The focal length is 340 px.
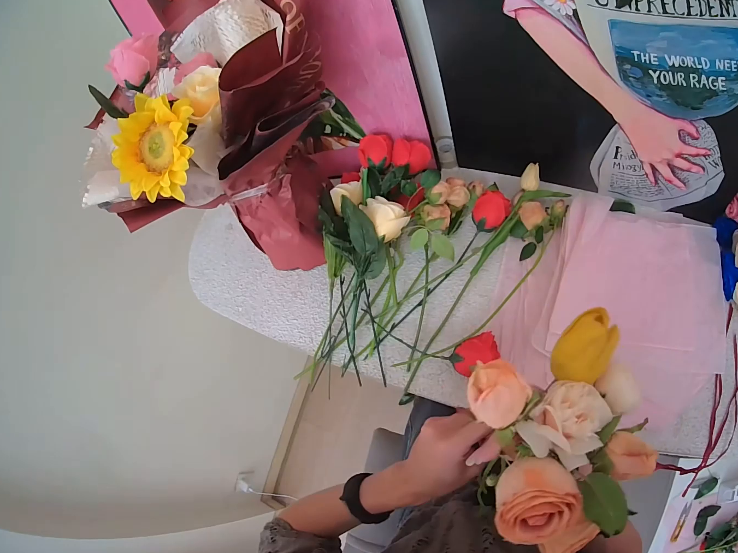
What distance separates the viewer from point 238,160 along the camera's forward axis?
0.280 meters

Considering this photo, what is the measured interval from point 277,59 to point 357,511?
480 millimetres

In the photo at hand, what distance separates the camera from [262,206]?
0.437 meters

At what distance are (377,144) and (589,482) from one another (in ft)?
1.561

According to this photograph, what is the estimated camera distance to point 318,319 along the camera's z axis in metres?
0.506

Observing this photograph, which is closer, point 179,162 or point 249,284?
point 179,162

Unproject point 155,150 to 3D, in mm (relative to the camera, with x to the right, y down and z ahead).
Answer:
(-205, -117, 254)

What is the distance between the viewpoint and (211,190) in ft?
1.080

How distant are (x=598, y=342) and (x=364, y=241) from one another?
1.092ft

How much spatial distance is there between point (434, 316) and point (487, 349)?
106 mm

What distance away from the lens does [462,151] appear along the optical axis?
19.45 inches

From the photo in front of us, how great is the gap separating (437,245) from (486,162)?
17.7cm

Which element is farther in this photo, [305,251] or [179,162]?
[305,251]

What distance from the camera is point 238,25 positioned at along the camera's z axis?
247 mm

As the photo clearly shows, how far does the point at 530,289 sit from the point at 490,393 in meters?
0.310

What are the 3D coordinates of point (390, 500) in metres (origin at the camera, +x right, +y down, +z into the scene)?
(0.016, 0.233, 0.293)

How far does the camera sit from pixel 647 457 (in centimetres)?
9.9

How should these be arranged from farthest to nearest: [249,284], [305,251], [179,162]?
[249,284] > [305,251] > [179,162]

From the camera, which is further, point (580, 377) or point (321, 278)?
point (321, 278)

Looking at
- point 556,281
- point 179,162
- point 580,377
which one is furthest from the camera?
point 556,281

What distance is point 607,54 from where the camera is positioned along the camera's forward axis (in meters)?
0.234

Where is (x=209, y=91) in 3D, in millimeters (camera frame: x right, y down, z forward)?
(-145, -160, 239)

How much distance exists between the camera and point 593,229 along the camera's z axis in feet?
1.189
